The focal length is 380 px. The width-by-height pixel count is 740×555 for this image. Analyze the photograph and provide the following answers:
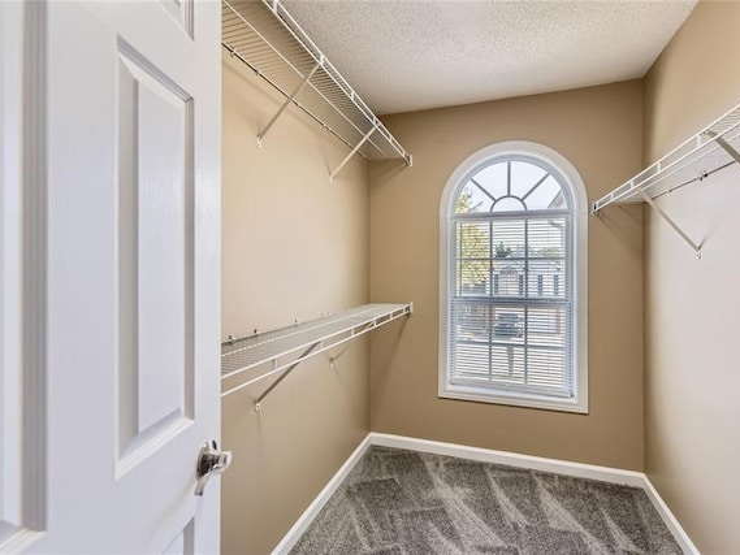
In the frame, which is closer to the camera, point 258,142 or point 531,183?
point 258,142

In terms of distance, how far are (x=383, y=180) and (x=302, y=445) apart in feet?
6.24

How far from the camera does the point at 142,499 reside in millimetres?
558

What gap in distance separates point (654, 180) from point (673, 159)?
7.1 inches

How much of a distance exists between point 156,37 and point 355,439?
254 centimetres

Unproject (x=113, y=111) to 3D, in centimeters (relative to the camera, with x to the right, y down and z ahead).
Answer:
(-35, -23, 51)

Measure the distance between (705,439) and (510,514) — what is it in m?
1.01

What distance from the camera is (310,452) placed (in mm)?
2018

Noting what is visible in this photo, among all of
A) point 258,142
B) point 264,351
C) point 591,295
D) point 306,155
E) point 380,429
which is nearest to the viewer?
point 264,351

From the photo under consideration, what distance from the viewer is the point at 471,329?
2.75 metres

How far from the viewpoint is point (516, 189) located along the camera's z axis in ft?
8.68

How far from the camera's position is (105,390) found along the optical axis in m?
0.50

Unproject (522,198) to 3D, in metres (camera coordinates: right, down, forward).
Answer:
(1.07, -0.56, 2.63)

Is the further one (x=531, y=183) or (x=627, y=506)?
(x=531, y=183)

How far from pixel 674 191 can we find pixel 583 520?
1784 millimetres

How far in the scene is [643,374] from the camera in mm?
2321

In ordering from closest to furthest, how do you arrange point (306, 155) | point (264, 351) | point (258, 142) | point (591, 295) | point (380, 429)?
point (264, 351)
point (258, 142)
point (306, 155)
point (591, 295)
point (380, 429)

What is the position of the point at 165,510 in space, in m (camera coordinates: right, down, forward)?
(-0.33, 0.38, 0.62)

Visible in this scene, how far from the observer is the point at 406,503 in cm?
214

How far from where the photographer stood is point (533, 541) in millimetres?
1863

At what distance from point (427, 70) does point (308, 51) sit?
1.07 m

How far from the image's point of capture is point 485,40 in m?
1.89

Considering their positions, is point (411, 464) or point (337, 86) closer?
point (337, 86)
